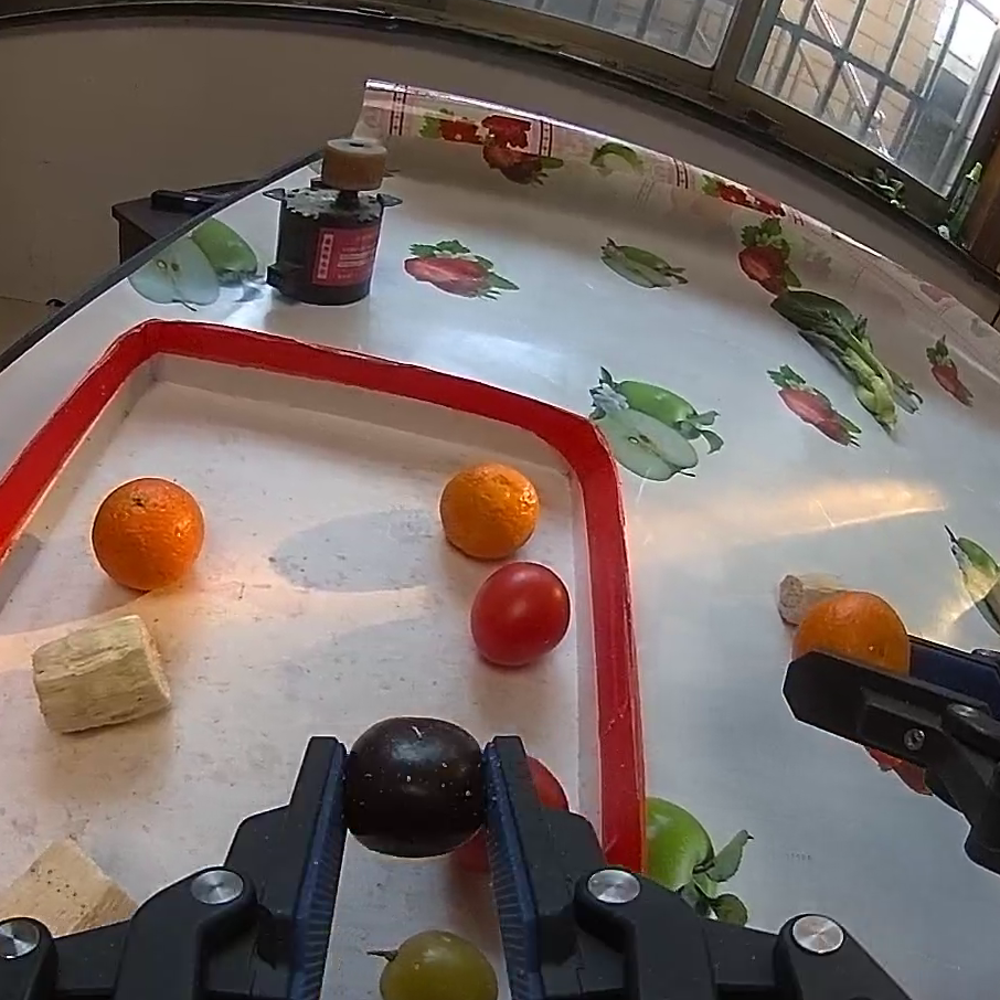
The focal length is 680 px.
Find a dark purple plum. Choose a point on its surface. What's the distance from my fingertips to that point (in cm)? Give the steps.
Where the fingertips would meet: at (410, 759), depth ≈ 13.1 cm
Dark purple plum: at (414, 788), depth ≈ 11.2 cm
Ahead = object depth - fingertip depth = 11.2 - 13.1 = -1.9 cm
Right of the fingertips ≈ 0.1 cm
Down from the fingertips ≈ 0.0 cm
Straight-line distance = √(ahead² + right² + down²) = √((-1.9)² + 0.1² + 0.0²) = 1.9 cm
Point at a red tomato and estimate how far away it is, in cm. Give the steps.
Position in the image: (521, 612)
Edges: (520, 561), (520, 668)
Span in pixels = 668 - 561 = 107 px
Physical span ≈ 3.3 cm
Depth = focal length × physical span / span in pixels = 680 × 3.3 / 107 = 21.0 cm
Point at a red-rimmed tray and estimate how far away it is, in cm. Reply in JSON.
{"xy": [607, 565], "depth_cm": 23.5}
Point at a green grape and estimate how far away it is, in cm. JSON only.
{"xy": [438, 981], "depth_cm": 13.4}
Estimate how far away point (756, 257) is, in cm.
56.0
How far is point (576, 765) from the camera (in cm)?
20.2
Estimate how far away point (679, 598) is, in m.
0.261
